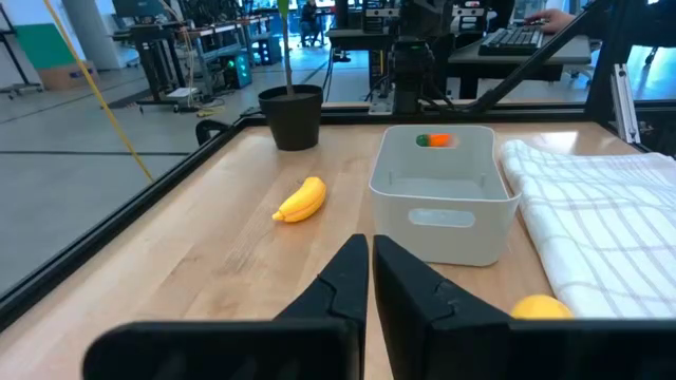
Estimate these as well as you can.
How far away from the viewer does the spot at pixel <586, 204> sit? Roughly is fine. Maybe 38 cm.
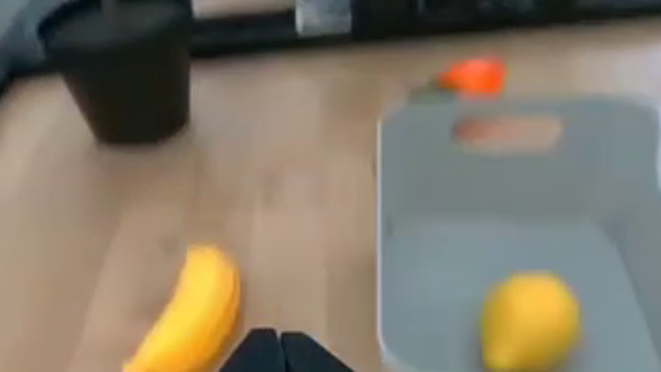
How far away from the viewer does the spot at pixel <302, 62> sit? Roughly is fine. Maybe 61 cm.
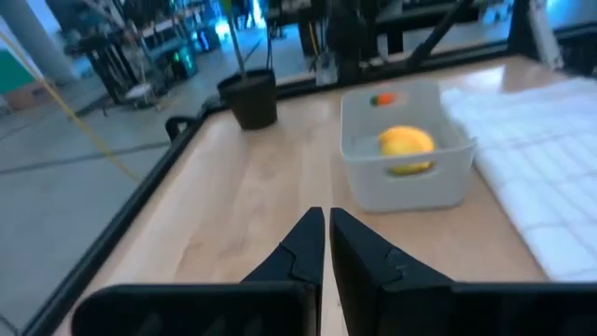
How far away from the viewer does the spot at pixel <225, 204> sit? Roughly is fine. Maybe 44 cm.
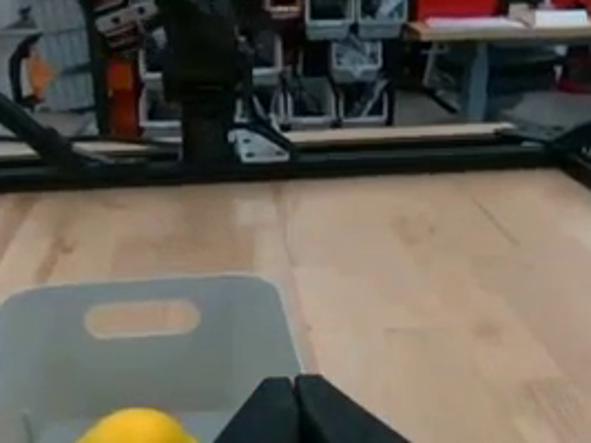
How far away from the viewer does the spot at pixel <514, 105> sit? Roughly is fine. Maybe 345 cm.
